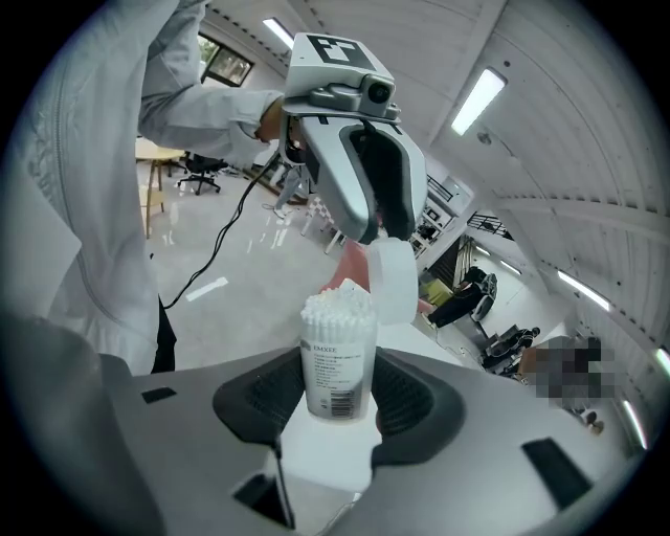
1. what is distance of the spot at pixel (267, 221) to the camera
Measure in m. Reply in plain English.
Looks like 2.61m.
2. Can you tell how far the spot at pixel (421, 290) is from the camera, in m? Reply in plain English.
Somewhere near 3.57m.
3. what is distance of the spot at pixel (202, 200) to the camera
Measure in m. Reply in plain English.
It's about 1.99m away.
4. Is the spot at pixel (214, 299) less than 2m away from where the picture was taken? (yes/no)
Yes
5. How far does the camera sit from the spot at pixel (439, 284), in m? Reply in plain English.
That's 2.99m.
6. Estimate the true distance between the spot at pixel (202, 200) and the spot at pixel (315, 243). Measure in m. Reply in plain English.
Roughly 2.09m in a straight line.
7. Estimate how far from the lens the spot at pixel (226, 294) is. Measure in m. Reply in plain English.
About 1.29m.
